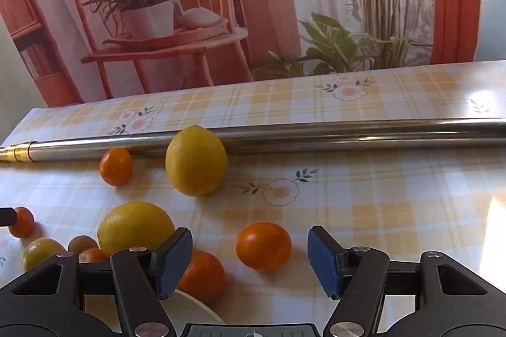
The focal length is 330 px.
Q: Looking at the gripper camera image, is the orange at (264, 245) wider than 8 centimetres?
A: nope
Q: right or left: where does the yellow-green round fruit at (39, 249) have to go to get to the orange at (264, 245)?
A: right
Q: Is the orange at (264, 245) to the left or right of the plate at (182, 309) in the image?
A: right
